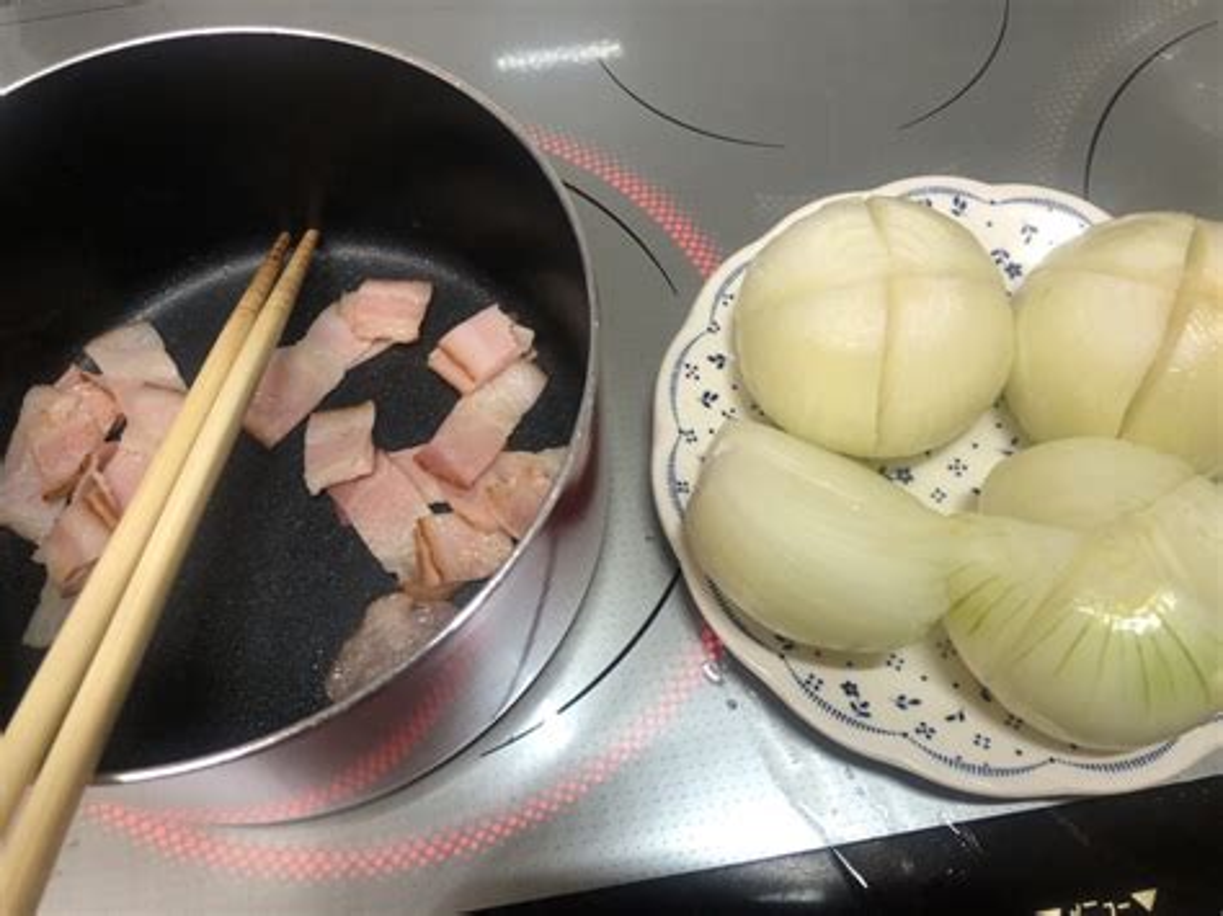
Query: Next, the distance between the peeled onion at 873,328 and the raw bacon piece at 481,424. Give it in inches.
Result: 5.1 inches.
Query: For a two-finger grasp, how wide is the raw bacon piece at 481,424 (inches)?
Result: 0.8 inches.
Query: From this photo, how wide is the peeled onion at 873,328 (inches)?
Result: 2.9 inches.
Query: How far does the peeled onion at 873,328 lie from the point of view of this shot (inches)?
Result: 17.4 inches.
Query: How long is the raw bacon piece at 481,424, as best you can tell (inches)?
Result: 1.8 inches.
